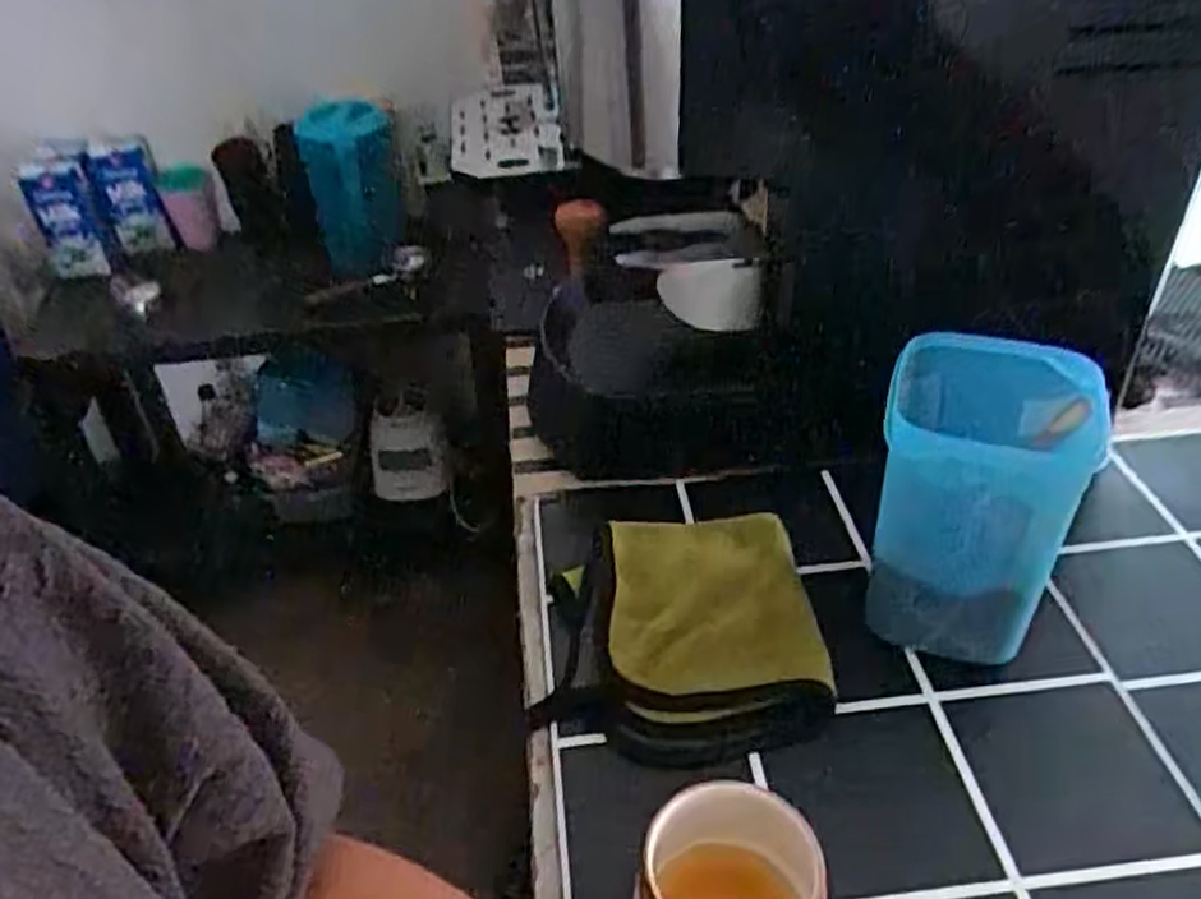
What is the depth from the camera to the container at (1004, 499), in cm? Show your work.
Edge pixels: (989, 336), (989, 666)
Actual size across the line of sight ~ 17.4 cm
Size in pixels = 666 - 336 = 330 px
Focal length ~ 930 px
Depth = focal length * actual size / size in pixels = 930 * 17.4 / 330 = 49.0 cm
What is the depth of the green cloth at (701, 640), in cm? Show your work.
Edge pixels: (530, 707), (835, 707)
Actual size across the line of sight ~ 17.2 cm
Size in pixels = 835 - 530 = 305 px
Depth = focal length * actual size / size in pixels = 930 * 17.2 / 305 = 52.4 cm
